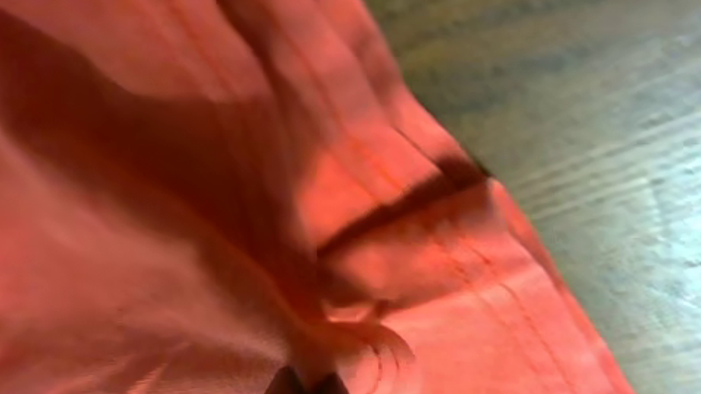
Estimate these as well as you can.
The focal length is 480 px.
> For this photo, is the spot at pixel (9, 186) or the spot at pixel (676, 72) closer to the camera?
The spot at pixel (676, 72)
> How far does the camera sit from the spot at pixel (81, 72)?
About 11 centimetres
> The spot at pixel (421, 380) closer than 30 centimetres to the lens? Reply YES or NO.
YES
> How far away from the viewer does the spot at pixel (526, 261) sit?
About 11 centimetres
